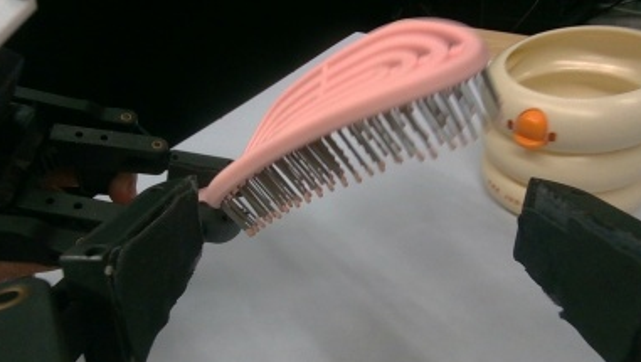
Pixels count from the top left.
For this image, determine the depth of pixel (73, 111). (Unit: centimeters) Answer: around 17.0 cm
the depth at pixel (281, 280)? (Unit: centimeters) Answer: around 27.5 cm
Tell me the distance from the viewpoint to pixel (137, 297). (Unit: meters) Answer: around 0.066 m
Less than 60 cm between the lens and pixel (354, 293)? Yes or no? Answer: yes
